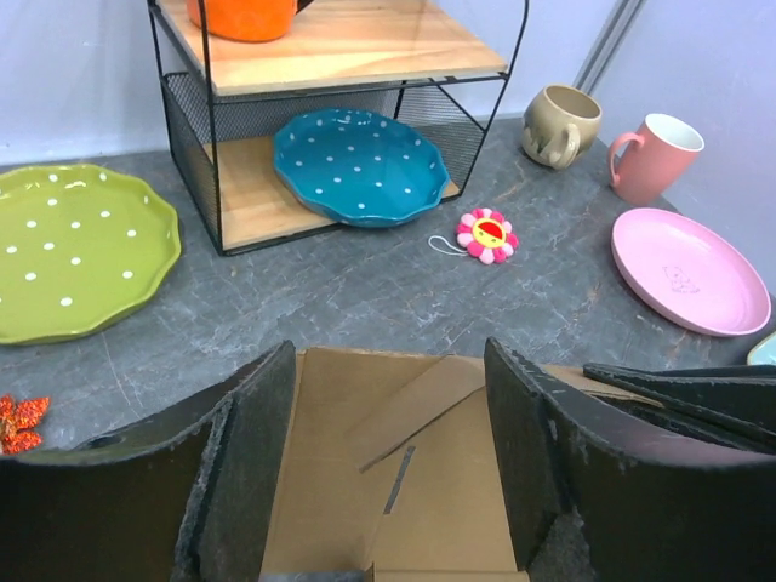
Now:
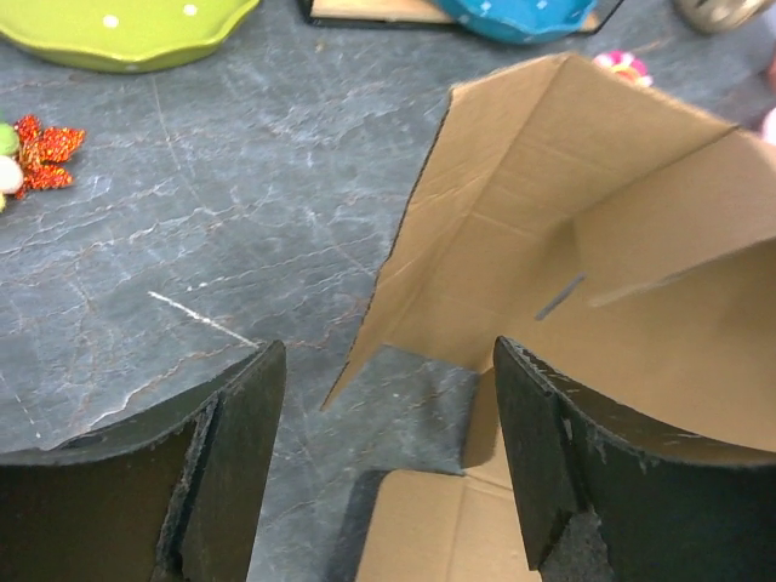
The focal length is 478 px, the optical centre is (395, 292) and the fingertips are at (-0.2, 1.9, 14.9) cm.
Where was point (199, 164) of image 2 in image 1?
[145, 396]
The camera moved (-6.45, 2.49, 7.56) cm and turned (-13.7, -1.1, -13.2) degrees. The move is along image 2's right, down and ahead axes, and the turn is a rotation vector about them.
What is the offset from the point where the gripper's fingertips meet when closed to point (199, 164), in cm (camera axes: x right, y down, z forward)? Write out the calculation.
In image 1: (145, 396)
Lens distortion: small
With the camera's turn undone = (145, 396) rotated by (13.7, 1.1, 13.2) degrees = (155, 223)
Shift in y = 223 - 164 = 59 px
Pixels from centre = 223 - 292 = -69 px
Depth = (focal length · move down - pixels from centre · move ahead) / shift = (478 · 2.49 - (-69) · 7.56) / 59 = (1190.22 - (-521.64)) / 59 = 1711.86 / 59 = 29.0 cm
Right of the camera ≈ -12.0 cm
Down from the camera ≈ -7.9 cm
From the fingertips = (right, down, depth) - fingertips = (-12.0, -7.9, 29.0) - (-0.2, 1.9, 14.9) = (-11.8, -9.8, 14.1) cm
Between the fingers? no
